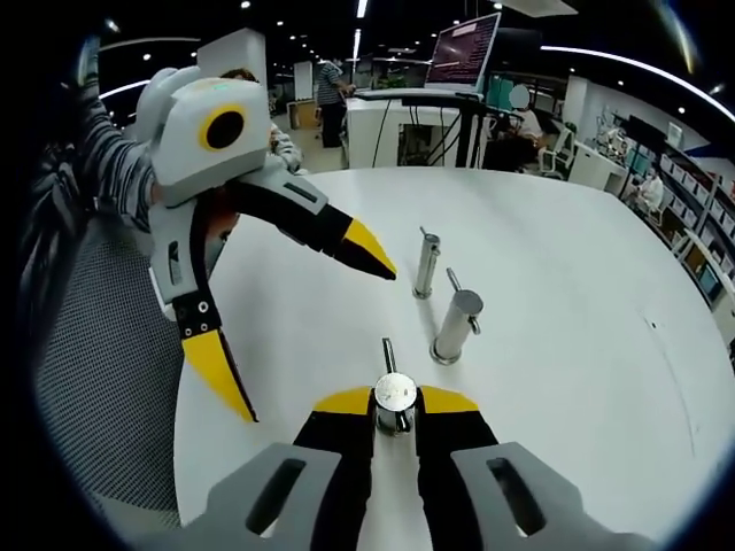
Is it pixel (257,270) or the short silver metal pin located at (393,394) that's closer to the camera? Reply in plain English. The closer one is the short silver metal pin located at (393,394).
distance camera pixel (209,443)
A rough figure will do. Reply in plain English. It's 5 inches away.
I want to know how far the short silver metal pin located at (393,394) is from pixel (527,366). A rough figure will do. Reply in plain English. ~5 inches
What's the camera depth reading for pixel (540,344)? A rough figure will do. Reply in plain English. Maybe 7 inches.
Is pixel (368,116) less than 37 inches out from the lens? No.
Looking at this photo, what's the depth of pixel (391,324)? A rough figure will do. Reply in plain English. The depth is 8 inches.
